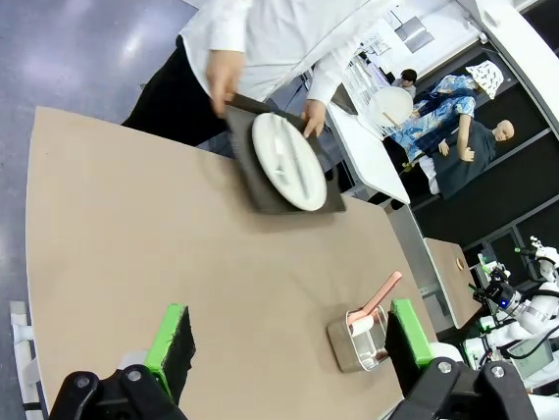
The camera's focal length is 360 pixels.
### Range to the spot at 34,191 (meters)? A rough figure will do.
0.4

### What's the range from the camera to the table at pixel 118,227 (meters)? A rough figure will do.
0.4

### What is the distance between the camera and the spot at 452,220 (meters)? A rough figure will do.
4.4

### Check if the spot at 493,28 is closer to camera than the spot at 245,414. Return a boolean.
False

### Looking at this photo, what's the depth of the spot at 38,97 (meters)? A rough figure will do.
1.2

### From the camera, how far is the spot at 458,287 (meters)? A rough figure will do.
2.1

